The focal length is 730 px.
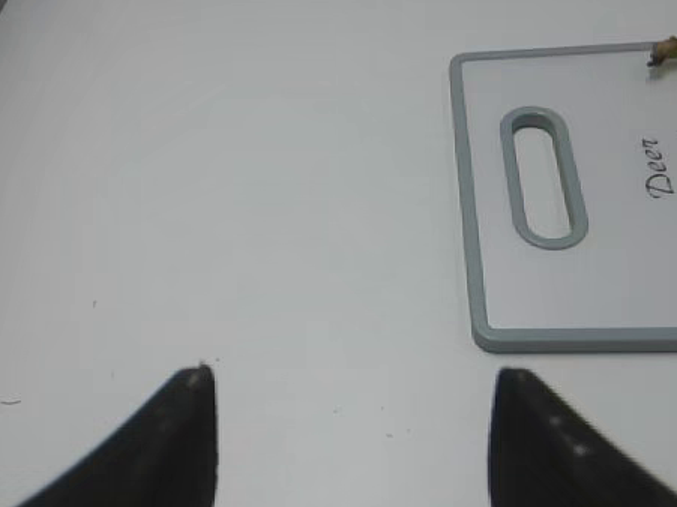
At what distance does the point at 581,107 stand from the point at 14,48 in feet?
1.415

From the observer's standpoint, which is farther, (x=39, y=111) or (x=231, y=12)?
(x=231, y=12)

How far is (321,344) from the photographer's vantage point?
1.268ft

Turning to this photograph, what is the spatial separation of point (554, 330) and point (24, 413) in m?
0.272

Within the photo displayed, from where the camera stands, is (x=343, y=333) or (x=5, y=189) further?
(x=5, y=189)

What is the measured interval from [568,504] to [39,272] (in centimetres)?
40.7

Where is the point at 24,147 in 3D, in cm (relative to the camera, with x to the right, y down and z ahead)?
(-21.6, -7.3, 50.7)

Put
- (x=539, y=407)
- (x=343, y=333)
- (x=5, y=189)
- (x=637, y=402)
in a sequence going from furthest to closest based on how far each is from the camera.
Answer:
(x=5, y=189)
(x=343, y=333)
(x=637, y=402)
(x=539, y=407)

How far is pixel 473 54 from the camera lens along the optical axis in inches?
19.96

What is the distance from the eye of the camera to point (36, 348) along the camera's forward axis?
0.404 m

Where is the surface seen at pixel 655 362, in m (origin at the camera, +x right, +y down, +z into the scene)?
(0.153, 0.052, 0.361)

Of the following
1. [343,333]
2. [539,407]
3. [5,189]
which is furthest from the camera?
[5,189]

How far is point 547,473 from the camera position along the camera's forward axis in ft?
0.302

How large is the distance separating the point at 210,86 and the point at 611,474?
0.479m

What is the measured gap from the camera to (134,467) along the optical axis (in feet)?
0.288

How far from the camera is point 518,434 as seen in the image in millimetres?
103

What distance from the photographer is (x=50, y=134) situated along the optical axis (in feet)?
1.682

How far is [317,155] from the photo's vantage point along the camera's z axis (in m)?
0.471

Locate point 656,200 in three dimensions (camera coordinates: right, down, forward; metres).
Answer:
(0.179, -0.030, 0.415)

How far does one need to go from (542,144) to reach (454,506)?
0.229m

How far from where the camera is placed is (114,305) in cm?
41.7

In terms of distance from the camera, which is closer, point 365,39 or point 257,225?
point 257,225

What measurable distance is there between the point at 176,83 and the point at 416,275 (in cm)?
24.5
